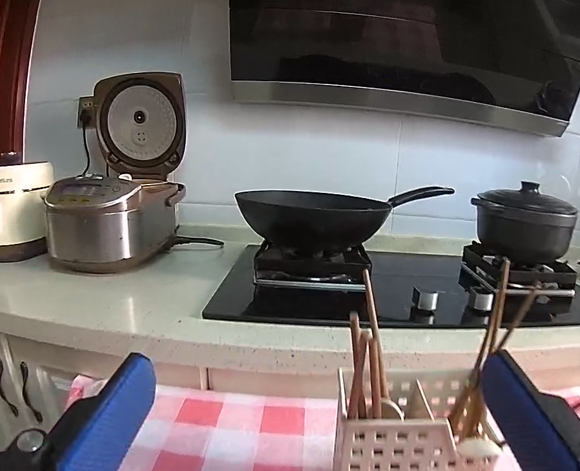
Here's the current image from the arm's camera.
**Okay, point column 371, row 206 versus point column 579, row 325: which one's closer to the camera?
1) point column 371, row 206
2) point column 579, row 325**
2

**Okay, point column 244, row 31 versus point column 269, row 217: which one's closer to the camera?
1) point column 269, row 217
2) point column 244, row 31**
1

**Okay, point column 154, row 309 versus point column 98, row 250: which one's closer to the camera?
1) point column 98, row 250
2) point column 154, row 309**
2

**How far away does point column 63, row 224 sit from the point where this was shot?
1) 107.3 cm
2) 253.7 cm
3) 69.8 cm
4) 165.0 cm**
3

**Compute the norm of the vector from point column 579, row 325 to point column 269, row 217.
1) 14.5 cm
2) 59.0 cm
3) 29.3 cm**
2

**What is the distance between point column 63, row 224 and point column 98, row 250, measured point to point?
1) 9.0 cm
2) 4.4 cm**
1

